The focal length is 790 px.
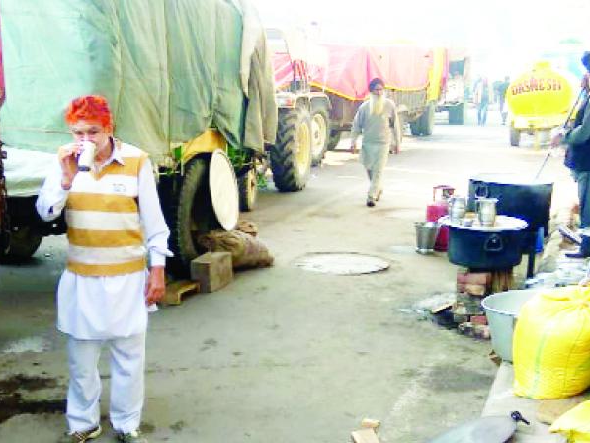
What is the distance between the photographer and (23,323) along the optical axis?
6.07 meters

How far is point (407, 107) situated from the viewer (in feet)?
68.0

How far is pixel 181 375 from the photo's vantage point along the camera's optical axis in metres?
5.12

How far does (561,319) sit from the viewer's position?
158 inches

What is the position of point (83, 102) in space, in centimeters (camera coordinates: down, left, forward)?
(-57, 101, 373)

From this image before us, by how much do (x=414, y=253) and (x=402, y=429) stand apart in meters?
4.40

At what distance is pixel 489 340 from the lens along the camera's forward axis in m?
5.83

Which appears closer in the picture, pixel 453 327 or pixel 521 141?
pixel 453 327

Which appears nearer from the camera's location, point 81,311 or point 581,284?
point 81,311

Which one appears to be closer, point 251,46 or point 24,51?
point 24,51

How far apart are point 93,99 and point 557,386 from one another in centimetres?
271

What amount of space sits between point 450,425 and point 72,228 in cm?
232

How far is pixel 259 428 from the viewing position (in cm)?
437

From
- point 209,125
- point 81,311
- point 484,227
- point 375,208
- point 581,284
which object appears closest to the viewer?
point 81,311

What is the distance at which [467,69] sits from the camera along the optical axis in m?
29.6

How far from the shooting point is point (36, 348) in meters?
5.54

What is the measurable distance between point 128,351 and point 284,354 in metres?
1.70

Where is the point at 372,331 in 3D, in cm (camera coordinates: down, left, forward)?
(84, -59, 604)

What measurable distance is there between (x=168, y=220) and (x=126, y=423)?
3.29 metres

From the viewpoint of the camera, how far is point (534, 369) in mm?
4115

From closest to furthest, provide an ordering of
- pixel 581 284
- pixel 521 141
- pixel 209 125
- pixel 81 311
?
pixel 81 311 → pixel 581 284 → pixel 209 125 → pixel 521 141

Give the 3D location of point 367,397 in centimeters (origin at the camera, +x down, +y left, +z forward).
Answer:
(107, -44, 484)

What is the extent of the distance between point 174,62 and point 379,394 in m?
3.49
